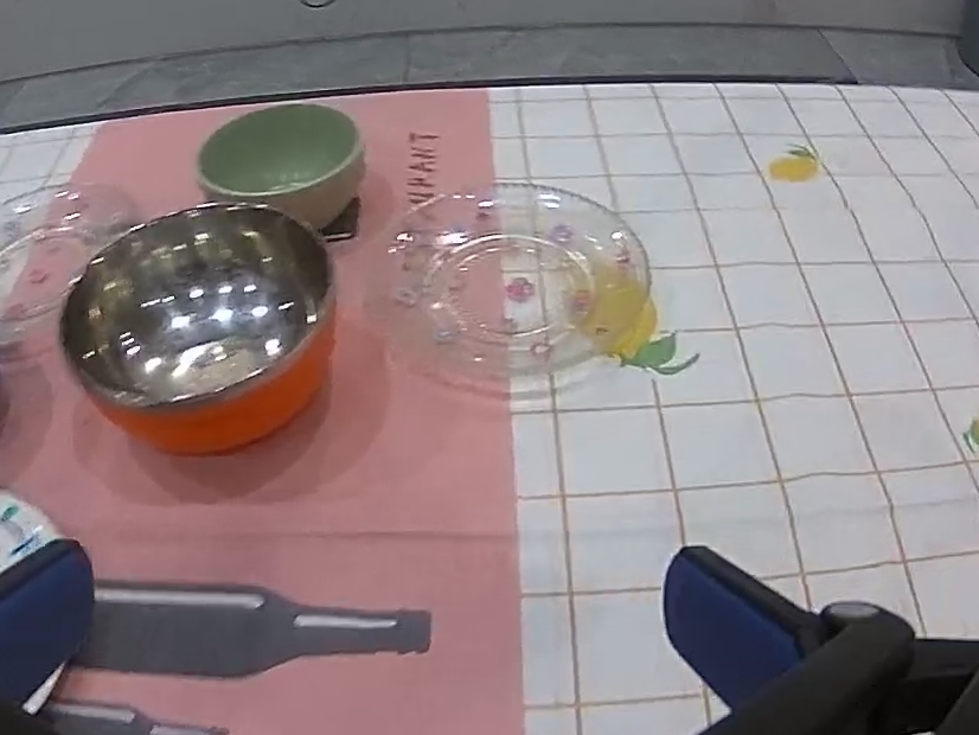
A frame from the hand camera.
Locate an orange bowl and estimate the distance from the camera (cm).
(x=206, y=336), 43 cm
